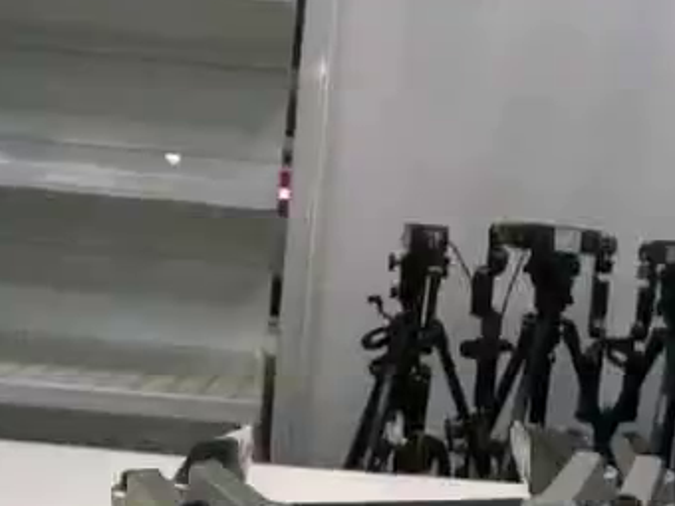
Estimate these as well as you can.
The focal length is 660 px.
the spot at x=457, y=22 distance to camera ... 5 ft
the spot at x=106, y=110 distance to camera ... 5 ft
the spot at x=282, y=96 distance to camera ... 5 ft
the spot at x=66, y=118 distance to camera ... 5 ft
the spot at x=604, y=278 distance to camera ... 4 ft
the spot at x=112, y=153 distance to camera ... 5 ft
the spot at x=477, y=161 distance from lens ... 5 ft
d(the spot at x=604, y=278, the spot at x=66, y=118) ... 4 ft
